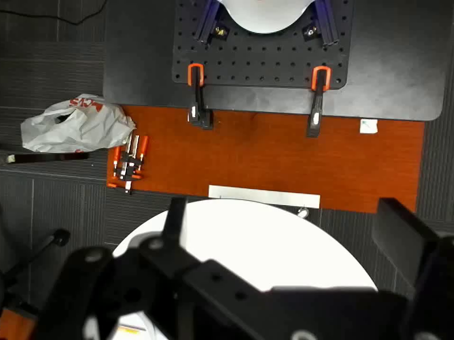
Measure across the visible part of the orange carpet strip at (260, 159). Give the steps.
True size ~ 111.1 cm
Edges: (145, 153), (420, 169)
Size in pixels = sqrt((420 - 145)**2 + (169 - 153)**2) = 275 px
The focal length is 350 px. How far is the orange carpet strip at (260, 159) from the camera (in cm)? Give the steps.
Depth = focal length * true size / size in pixels = 350 * 111.1 / 275 = 141.4 cm
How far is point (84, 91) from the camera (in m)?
1.508
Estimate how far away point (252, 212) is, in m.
0.657
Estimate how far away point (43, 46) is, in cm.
153.1
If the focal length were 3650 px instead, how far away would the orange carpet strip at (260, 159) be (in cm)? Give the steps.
Depth = focal length * true size / size in pixels = 3650 * 111.1 / 275 = 1474.6 cm
